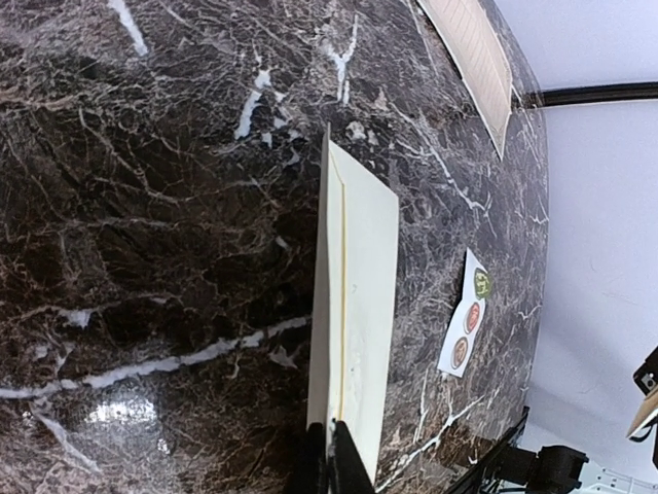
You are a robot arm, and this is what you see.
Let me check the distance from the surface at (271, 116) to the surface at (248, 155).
~2 cm
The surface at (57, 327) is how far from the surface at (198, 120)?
~10 cm
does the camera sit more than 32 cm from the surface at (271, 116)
no
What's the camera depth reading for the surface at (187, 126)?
~13 cm
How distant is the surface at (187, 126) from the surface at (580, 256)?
~78 cm
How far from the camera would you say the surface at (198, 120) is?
~13 cm
